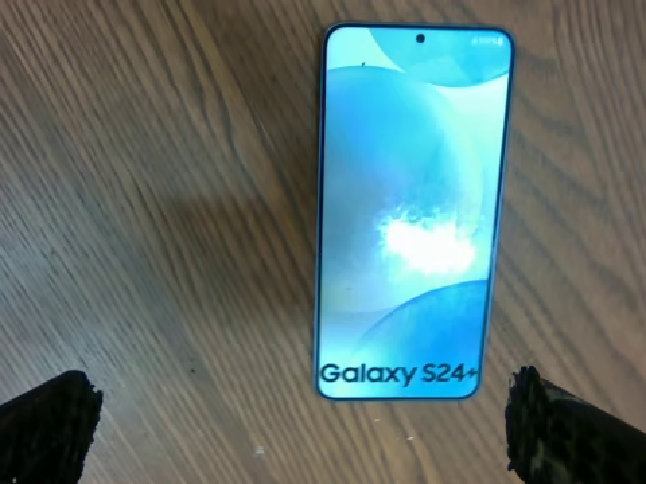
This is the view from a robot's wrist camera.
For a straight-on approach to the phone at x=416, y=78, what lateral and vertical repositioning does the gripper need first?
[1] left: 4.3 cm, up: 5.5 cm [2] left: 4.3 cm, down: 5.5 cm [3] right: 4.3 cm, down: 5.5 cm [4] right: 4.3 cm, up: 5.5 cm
[4] right: 4.3 cm, up: 5.5 cm
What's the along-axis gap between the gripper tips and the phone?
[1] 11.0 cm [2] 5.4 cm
[1] 11.0 cm
